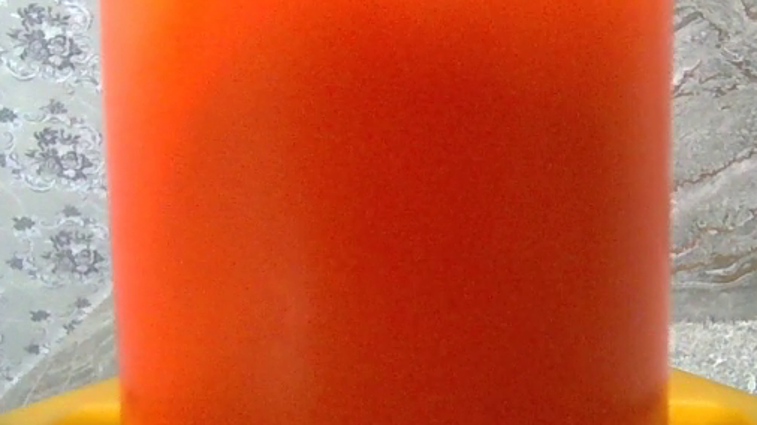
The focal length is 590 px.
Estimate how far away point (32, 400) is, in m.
0.434
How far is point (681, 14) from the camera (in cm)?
34.5
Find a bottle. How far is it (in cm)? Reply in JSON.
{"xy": [388, 171], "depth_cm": 4.6}
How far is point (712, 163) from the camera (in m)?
0.278
